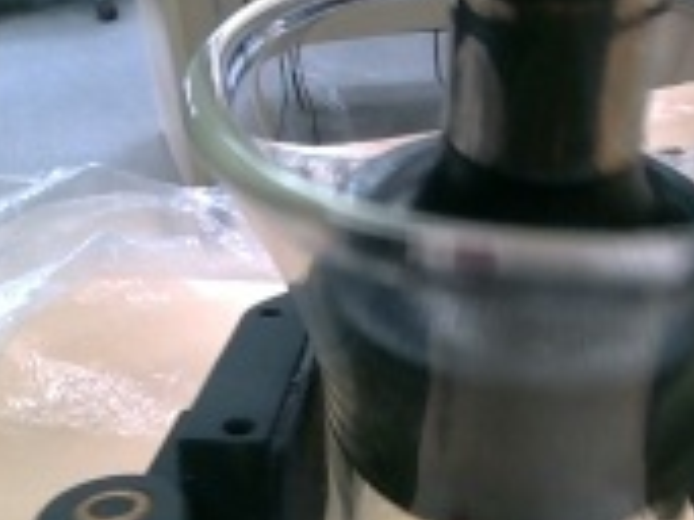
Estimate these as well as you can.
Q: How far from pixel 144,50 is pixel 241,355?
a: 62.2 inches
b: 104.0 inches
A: b
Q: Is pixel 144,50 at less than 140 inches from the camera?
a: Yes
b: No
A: a
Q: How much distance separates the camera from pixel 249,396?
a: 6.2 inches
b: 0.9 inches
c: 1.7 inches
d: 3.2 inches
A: d
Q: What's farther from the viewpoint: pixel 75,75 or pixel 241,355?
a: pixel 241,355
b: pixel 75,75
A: b
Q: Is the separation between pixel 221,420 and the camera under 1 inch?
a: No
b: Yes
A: a
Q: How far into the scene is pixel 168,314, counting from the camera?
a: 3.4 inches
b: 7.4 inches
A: b
